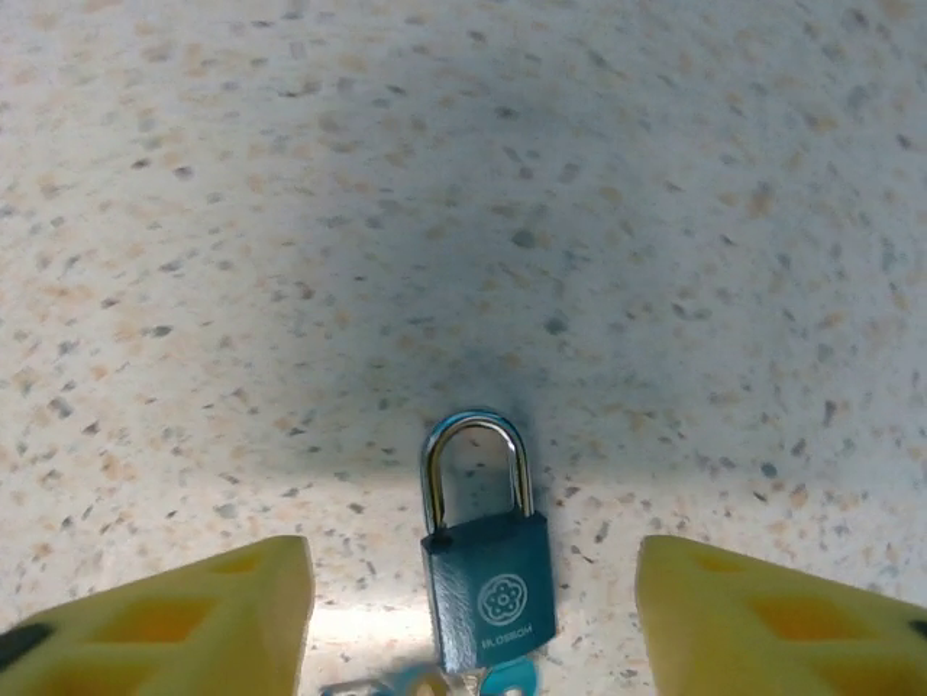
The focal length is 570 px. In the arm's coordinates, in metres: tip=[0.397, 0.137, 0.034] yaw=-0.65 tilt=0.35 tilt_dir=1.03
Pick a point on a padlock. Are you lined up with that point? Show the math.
Padlock: at (488, 579)
Spot straight below the gripper: (476, 525)
Gap right in the image ~ 0.002 m
Gap up in the image ~ -0.010 m
Image right, in the arm's axes = (cos(yaw), sin(yaw)) = (cos(-0.65), sin(-0.65)) = (0.796, -0.605)
Image up, in the arm's axes = (-sin(yaw), cos(yaw)) = (0.605, 0.796)
Move = gap right * image right + gap up * image up = 0.002 * (0.796, -0.605) + (-0.010) * (0.605, 0.796) = (-0.004, -0.009) m
Target = tip + move = (0.397, 0.137) + (-0.004, -0.009) = (0.393, 0.128) m
Distance to move = sqrt((-0.004)**2 + (-0.009)**2) = 0.010 m
Lined up (within 0.02 m)? 0.010 < 0.02, so yes
